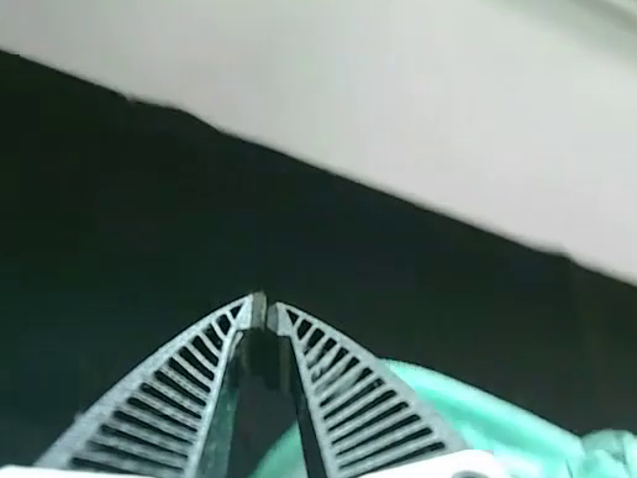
**camera to point (285, 325) distance pls
A rough figure will do.**
119 millimetres

**For point (441, 268) and point (190, 367), whose distance to the camera is larger?**
point (441, 268)

**At what distance from the camera does point (447, 444) appear? A rough figure will do.**
85 millimetres

**Straight-line distance, point (285, 325) to point (493, 353)? A rough figure will do.**
329 millimetres

**Not the pixel distance, the real one: how far is point (521, 282) from point (190, 367)? A rough figure will do.**
417 millimetres

**please estimate depth for point (521, 282)
A rough figure will do.**
473 millimetres

**If I'm looking through this camera, how far away is point (493, 353)? A rough figure will do.**
411 millimetres

